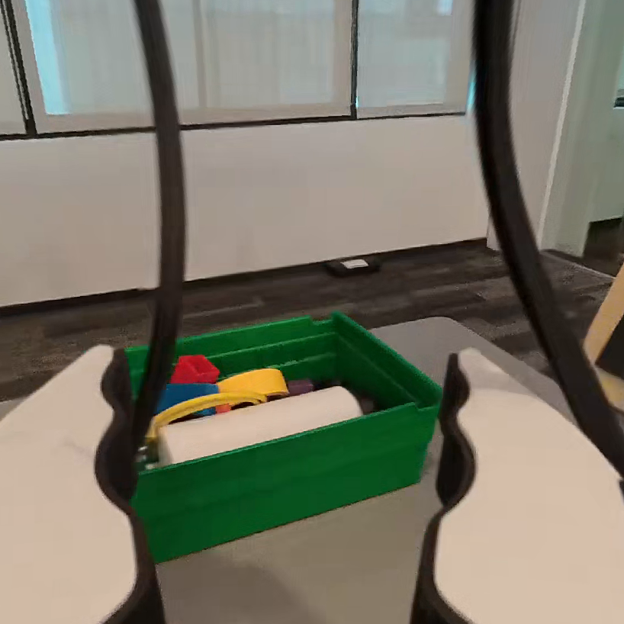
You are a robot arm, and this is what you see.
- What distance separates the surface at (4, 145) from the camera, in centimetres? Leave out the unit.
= 259.5
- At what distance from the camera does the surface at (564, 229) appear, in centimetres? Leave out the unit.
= 373.3
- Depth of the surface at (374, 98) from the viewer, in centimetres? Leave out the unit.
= 332.8
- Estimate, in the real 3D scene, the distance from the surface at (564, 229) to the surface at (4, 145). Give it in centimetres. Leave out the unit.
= 298.0
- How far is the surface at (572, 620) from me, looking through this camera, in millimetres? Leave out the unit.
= 67
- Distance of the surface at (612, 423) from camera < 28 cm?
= yes
